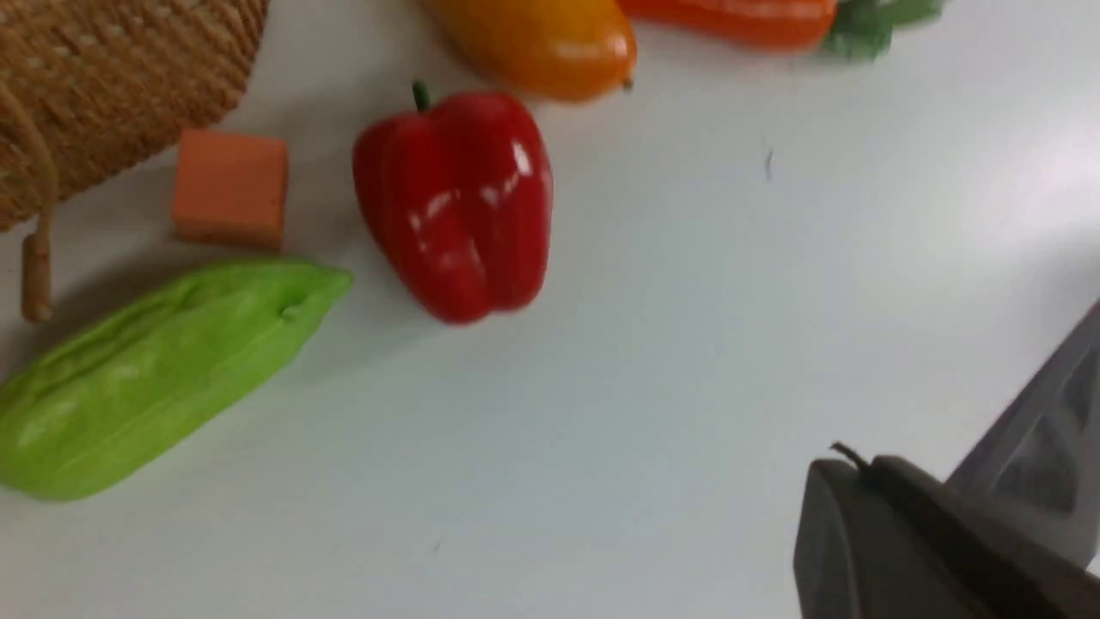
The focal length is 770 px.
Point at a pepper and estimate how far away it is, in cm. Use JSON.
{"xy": [449, 162], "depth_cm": 27.5}
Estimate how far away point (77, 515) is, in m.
0.274
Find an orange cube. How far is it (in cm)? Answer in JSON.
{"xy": [230, 174], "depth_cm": 27.8}
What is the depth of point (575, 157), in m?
0.360
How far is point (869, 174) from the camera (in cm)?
40.6
